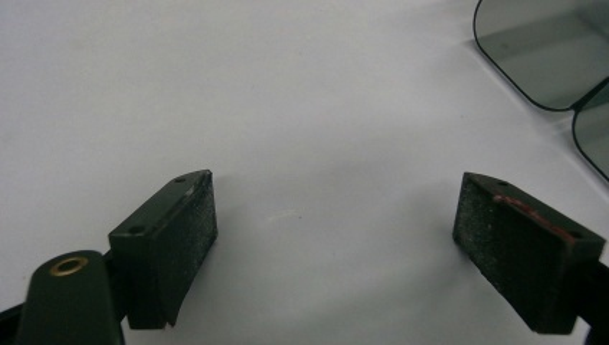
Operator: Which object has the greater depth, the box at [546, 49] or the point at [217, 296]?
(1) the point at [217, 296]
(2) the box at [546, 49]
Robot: 2
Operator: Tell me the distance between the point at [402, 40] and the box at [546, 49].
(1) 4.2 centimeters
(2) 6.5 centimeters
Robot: 2
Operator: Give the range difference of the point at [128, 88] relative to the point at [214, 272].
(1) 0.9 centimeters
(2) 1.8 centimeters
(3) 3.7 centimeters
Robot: 3
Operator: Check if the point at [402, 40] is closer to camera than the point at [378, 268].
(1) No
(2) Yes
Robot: 1
